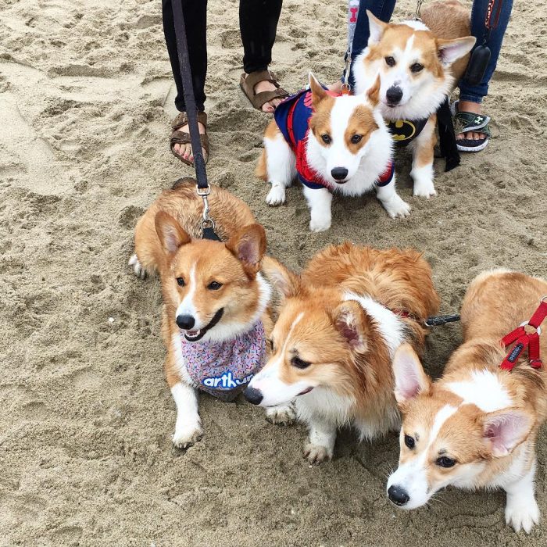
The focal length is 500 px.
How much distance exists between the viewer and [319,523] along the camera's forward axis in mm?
2057

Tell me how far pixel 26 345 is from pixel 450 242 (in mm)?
2611

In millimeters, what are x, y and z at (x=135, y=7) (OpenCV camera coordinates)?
(-1584, -3055, 5730)

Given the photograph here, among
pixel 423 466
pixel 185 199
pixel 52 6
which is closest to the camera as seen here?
pixel 423 466

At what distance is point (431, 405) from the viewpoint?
174 centimetres

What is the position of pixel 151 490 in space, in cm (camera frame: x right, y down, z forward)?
(-53, 94, 216)

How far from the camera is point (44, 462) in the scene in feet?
7.34

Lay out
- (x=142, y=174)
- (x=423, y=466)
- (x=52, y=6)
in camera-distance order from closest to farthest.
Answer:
1. (x=423, y=466)
2. (x=142, y=174)
3. (x=52, y=6)

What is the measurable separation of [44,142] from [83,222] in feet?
3.67

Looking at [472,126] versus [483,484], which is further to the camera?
[472,126]

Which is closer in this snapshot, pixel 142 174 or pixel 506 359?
pixel 506 359

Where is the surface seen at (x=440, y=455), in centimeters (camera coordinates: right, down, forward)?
(56, 60, 166)

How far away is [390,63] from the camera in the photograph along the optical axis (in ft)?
11.5

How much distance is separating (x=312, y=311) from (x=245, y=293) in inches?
20.7

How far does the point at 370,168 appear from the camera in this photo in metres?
3.33

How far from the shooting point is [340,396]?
199cm

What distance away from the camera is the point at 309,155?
336 centimetres

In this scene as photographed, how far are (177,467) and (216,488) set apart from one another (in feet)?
0.67

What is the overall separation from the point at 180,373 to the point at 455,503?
1.36 m

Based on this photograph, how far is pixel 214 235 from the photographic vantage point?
2.68 m

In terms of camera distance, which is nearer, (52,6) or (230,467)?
(230,467)

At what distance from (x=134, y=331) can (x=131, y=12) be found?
4.42m

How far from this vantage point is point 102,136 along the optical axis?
412cm
